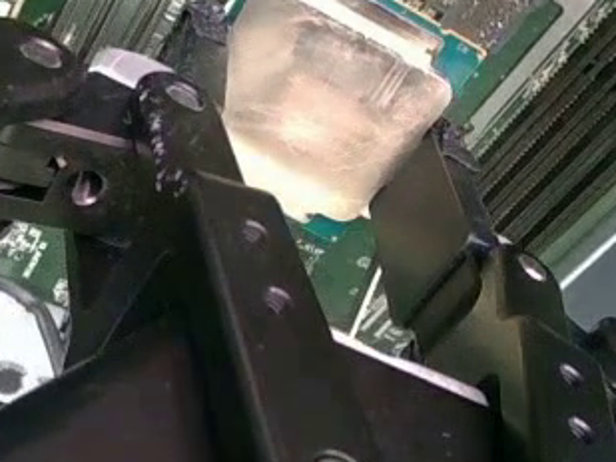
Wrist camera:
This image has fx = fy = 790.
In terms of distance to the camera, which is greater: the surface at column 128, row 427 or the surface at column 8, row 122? surface at column 8, row 122
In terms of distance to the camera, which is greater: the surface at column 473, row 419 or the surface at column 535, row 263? surface at column 535, row 263
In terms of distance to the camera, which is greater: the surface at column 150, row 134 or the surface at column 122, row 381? surface at column 150, row 134
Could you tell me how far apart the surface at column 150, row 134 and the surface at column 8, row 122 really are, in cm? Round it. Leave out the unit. 2
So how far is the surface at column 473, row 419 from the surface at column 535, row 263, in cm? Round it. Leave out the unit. 4
